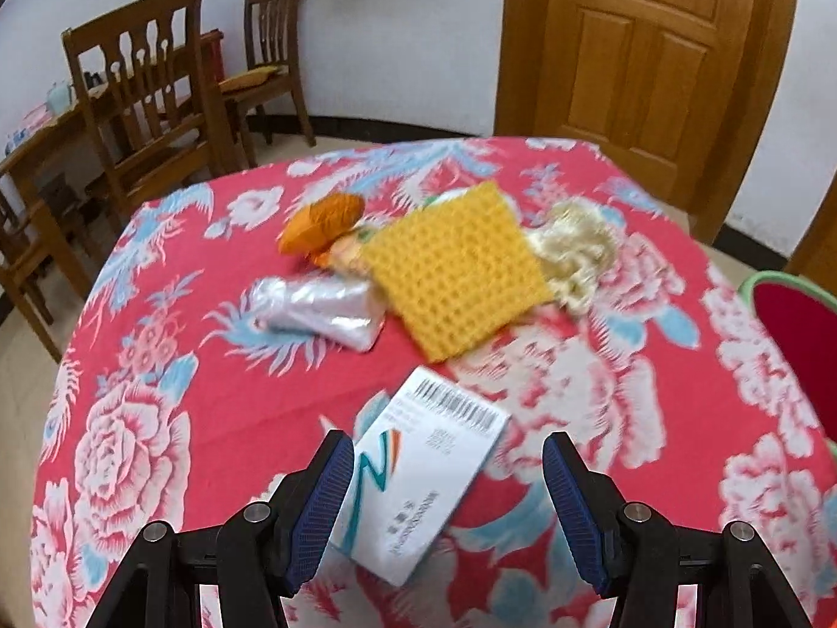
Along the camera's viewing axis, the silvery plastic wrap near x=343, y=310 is 191 millimetres out.
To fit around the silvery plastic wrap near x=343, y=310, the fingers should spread 31 millimetres.
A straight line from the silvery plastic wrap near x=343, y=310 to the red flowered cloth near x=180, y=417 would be 117 millimetres long.
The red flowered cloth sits 171 millimetres from the camera.
